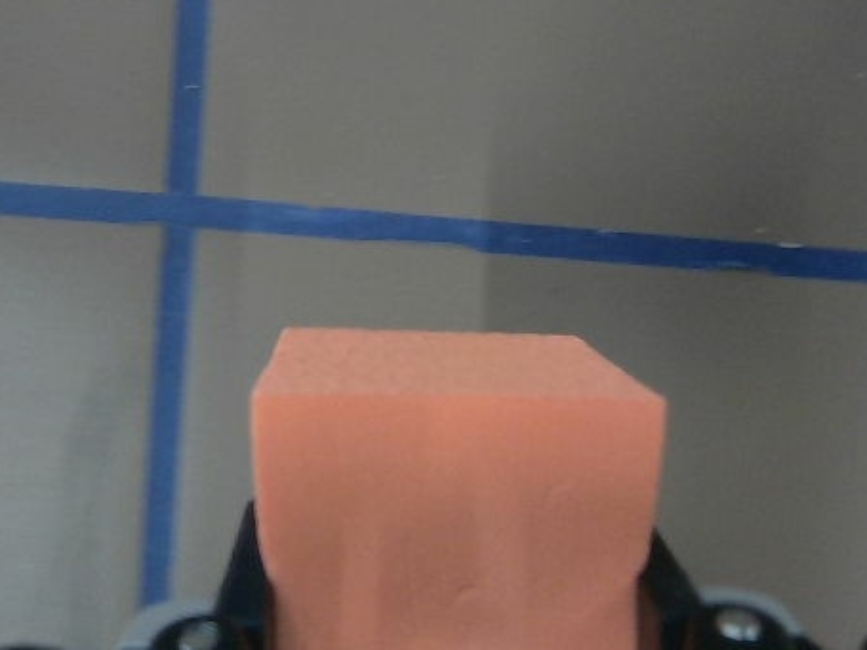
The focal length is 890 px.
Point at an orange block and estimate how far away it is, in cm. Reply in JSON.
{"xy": [456, 485], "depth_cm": 12.3}
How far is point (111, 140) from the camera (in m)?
0.266
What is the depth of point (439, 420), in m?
0.122
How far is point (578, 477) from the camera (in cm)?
12.4
